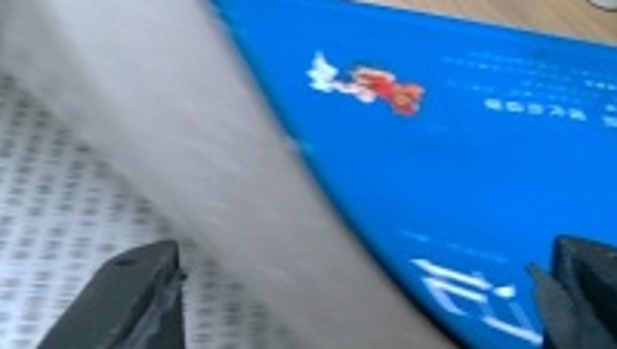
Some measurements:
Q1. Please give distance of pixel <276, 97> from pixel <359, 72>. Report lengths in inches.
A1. approx. 1.1 inches

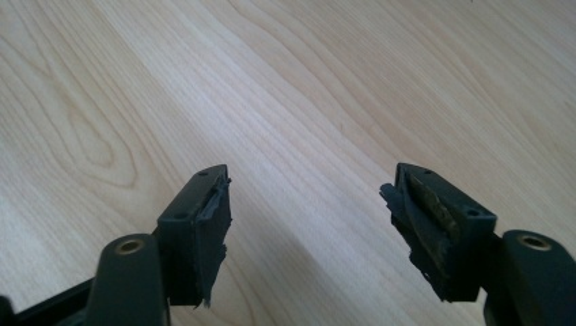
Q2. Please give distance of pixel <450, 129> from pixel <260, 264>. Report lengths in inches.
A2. approx. 5.9 inches

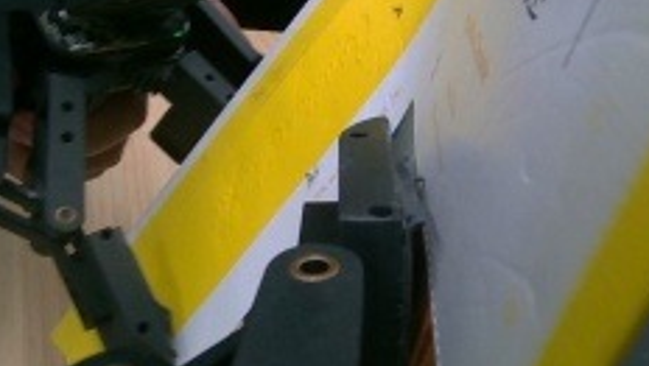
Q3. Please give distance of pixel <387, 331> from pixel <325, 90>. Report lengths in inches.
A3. approx. 3.8 inches

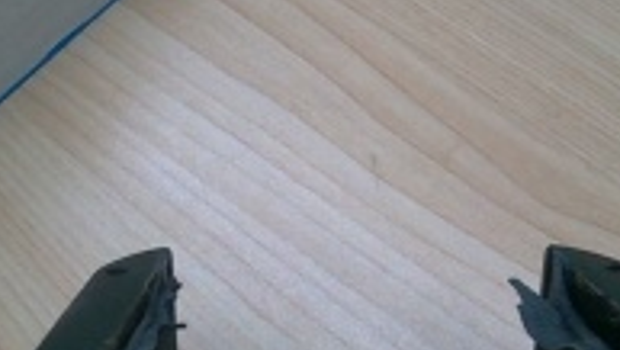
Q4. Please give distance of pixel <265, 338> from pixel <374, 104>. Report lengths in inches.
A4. approx. 2.7 inches

